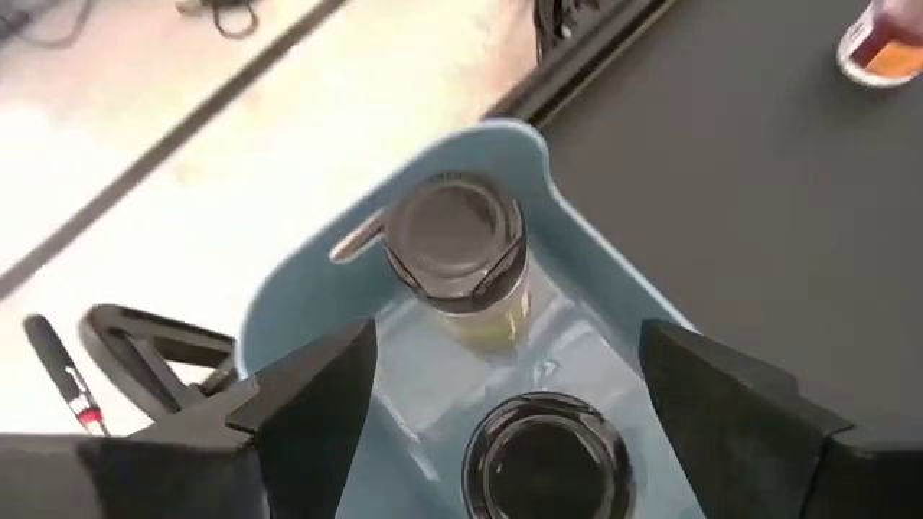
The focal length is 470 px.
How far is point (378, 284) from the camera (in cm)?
24.4
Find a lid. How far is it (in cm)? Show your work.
Pixel: (453, 224)
Edges: (411, 194), (508, 290)
Span in pixels = sqrt((508 - 411)^2 + (290 - 194)^2) = 136 px
True span ≈ 4.8 cm
Depth = focal length * true span / span in pixels = 470 * 4.8 / 136 = 16.6 cm
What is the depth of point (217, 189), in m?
1.303
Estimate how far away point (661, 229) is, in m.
0.251
